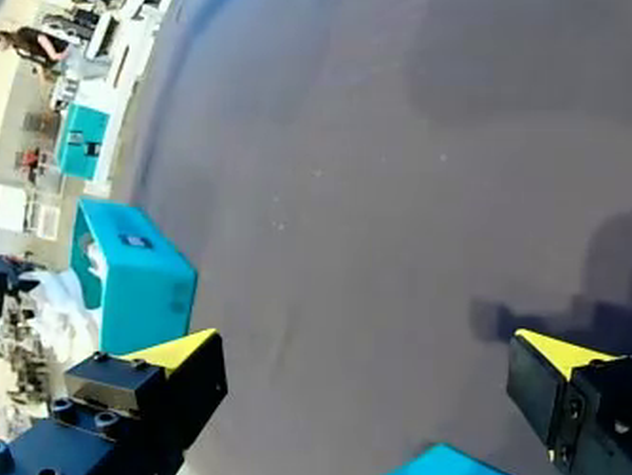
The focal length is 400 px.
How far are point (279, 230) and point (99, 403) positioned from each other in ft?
1.215

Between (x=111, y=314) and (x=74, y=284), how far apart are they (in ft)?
0.685

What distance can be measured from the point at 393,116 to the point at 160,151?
1.879 ft

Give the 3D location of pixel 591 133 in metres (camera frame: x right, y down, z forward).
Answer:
(0.181, -0.065, 0.213)

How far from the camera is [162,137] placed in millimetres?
764

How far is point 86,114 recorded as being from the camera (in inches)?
54.63

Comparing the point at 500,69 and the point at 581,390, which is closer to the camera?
the point at 581,390

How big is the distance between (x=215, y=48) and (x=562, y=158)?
0.613 m

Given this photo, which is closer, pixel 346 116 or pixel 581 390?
pixel 581 390

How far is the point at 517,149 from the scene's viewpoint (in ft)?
0.833

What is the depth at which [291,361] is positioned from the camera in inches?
16.03

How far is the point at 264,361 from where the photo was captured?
1.440ft

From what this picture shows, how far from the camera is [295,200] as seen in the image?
425 mm

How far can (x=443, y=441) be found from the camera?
0.898ft

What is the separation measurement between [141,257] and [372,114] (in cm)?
39.1

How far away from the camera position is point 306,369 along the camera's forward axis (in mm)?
389

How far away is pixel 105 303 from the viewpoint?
0.488 m

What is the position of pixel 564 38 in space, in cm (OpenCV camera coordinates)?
(18.1, -14.3, 22.6)

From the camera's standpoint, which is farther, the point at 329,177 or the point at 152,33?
the point at 152,33

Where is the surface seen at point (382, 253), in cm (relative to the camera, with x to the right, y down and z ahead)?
(5.5, 1.4, 33.5)

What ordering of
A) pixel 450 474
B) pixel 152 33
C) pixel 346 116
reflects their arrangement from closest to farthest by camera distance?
pixel 450 474 → pixel 346 116 → pixel 152 33

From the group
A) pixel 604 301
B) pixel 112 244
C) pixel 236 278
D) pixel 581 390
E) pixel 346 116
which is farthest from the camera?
pixel 112 244
